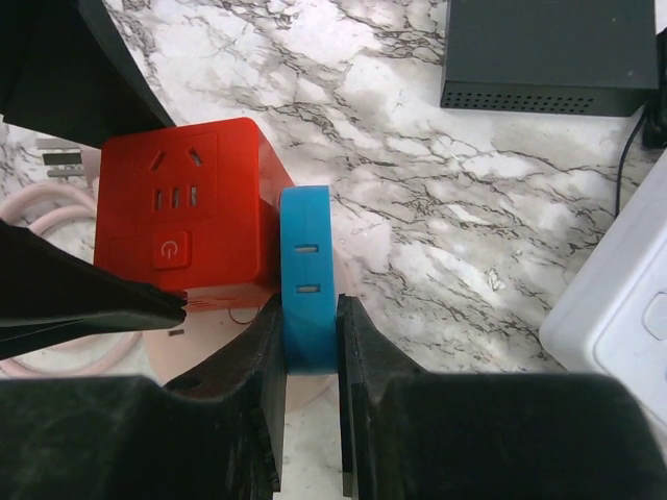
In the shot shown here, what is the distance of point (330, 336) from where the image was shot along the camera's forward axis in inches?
4.80

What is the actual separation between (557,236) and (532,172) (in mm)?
36

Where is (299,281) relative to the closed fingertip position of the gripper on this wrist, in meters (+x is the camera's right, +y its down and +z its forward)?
(-0.005, -0.011, -0.024)

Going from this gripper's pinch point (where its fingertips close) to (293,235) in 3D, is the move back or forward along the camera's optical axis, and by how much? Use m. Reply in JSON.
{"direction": "back", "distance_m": 0.020}

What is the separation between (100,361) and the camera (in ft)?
0.717

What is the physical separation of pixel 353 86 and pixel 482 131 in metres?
0.077

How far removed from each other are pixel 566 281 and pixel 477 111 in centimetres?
10.2

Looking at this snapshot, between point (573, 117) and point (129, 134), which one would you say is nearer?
point (129, 134)

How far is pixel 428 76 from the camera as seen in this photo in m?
0.233

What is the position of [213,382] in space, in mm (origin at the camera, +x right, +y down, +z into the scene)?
(-23, 24, 74)

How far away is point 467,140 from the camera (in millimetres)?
222

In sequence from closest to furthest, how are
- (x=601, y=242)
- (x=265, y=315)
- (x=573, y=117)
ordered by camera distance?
(x=265, y=315) → (x=601, y=242) → (x=573, y=117)

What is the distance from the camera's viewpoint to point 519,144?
218mm

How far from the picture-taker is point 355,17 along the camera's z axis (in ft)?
0.814

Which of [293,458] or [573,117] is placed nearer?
[293,458]

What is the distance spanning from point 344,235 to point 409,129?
70mm

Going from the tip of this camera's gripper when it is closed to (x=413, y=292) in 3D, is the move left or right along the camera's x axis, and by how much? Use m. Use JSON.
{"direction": "right", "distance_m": 0.045}

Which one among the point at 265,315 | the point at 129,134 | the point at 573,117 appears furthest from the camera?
the point at 573,117

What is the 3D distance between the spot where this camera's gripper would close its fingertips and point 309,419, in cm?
8.1

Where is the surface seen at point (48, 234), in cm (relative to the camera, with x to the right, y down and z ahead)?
(-17.2, -1.1, 24.1)

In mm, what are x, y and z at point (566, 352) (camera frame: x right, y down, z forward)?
(85, 37, 149)

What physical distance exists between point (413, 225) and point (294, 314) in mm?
111

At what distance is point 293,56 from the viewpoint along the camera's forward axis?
0.247m

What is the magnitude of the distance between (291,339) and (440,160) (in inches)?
5.61

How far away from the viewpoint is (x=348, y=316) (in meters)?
0.120

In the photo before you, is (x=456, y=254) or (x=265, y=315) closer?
(x=265, y=315)

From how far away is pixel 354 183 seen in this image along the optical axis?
224 millimetres
